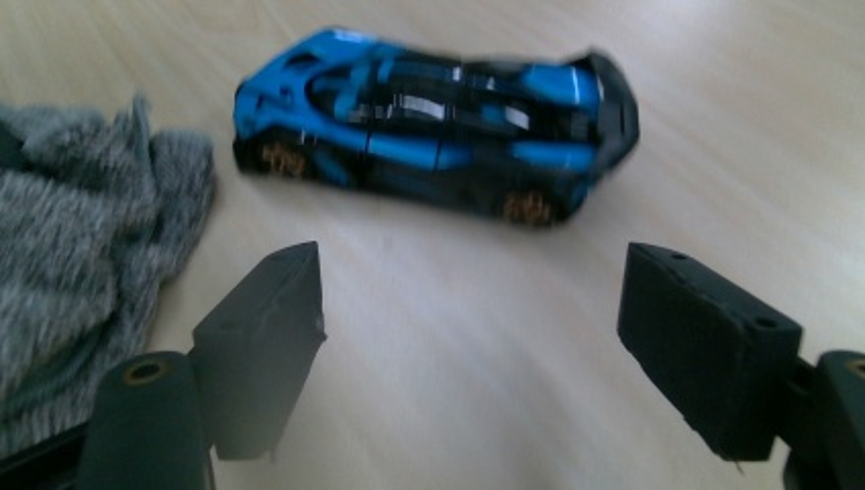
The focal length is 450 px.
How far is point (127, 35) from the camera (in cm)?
22.0
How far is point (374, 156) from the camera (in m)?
0.15
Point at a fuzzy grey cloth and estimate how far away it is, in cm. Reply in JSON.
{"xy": [107, 197], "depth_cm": 12.8}
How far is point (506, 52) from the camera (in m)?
0.22
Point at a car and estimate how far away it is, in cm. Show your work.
Location: (490, 137)
Edges: (236, 110), (634, 143)
Size in pixels = √((634 − 236)² + (143 − 110)²) = 399 px
True size ≈ 14.3 cm
Depth = focal length × true size / size in pixels = 450 × 14.3 / 399 = 16.1 cm
